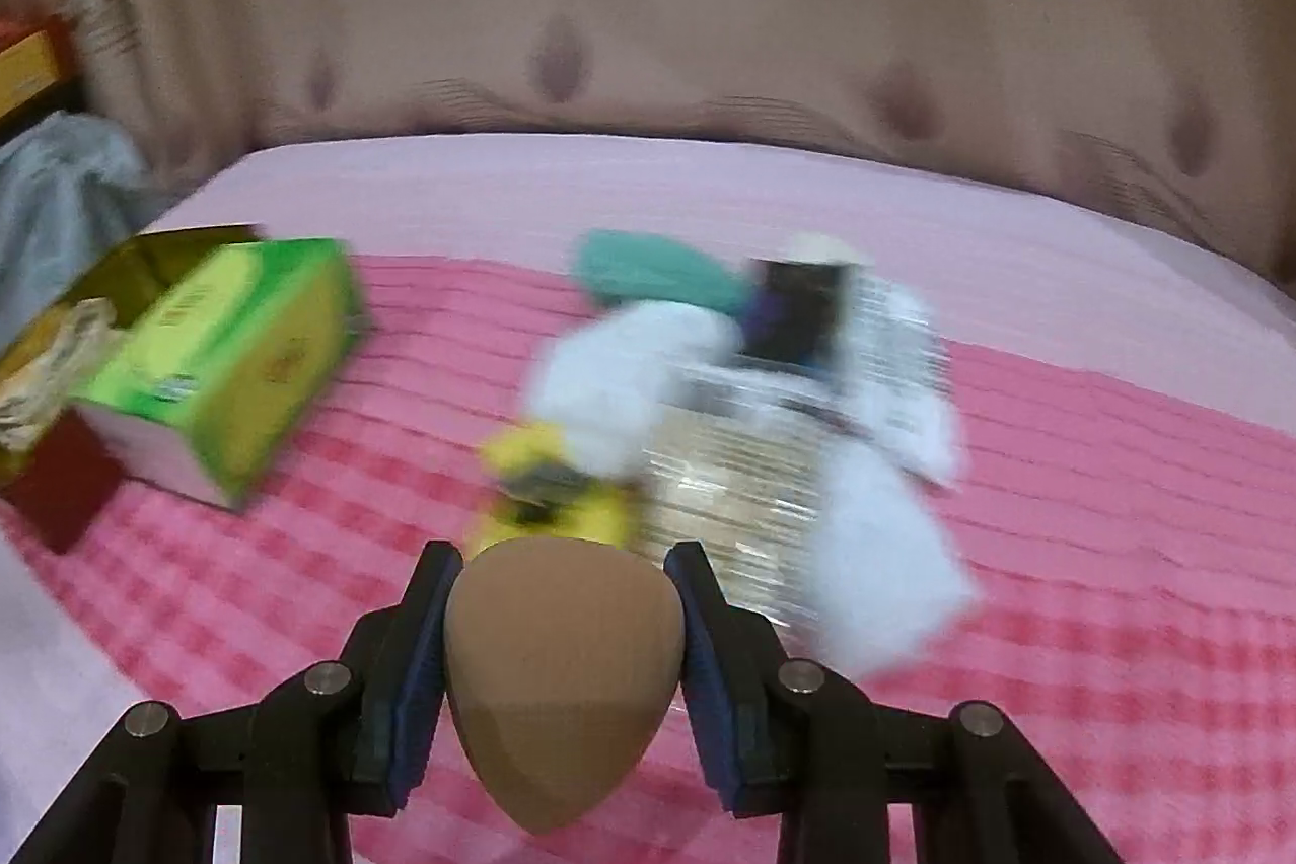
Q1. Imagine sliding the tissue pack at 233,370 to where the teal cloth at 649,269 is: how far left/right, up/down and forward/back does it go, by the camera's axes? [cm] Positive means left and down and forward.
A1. (-16.9, -4.2, 2.6)

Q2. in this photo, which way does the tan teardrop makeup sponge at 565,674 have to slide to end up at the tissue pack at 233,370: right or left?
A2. left

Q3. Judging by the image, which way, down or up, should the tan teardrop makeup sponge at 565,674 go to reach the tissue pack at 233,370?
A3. up

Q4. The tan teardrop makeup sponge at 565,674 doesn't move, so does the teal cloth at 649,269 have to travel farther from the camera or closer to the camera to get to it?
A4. closer

